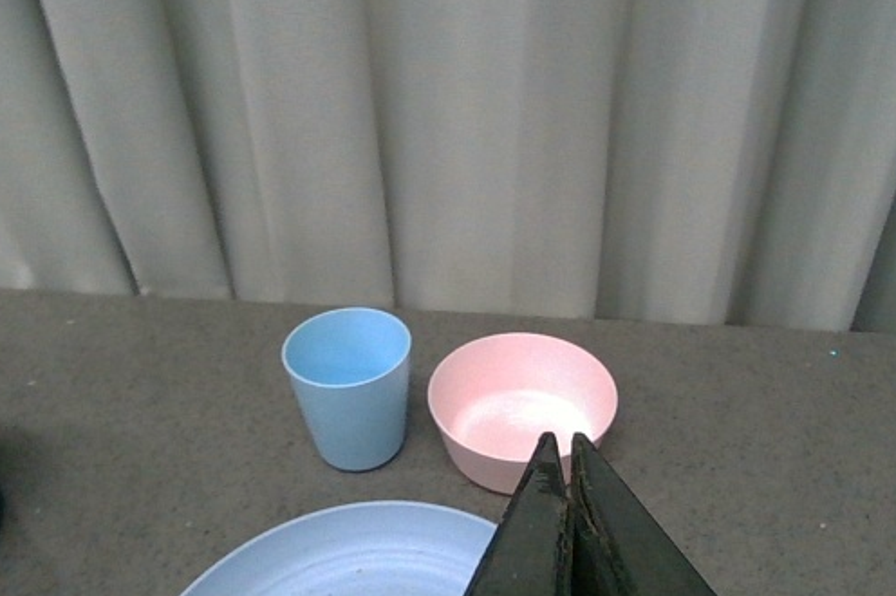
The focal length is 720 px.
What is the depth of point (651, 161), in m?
0.553
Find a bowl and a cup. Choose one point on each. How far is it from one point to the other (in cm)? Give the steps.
Bowl: pixel (508, 389), depth ≈ 51.5 cm
Cup: pixel (347, 354), depth ≈ 47.9 cm
Offset in the image plane ≈ 11.1 cm
Depth offset = 51.5 - 47.9 = 3.6 cm
Straight-line distance = √(offset in the image plane² + depth offset²) = √(11.1² + 3.6²) = 11.7 cm
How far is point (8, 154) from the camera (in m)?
0.559
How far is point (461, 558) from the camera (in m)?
0.387
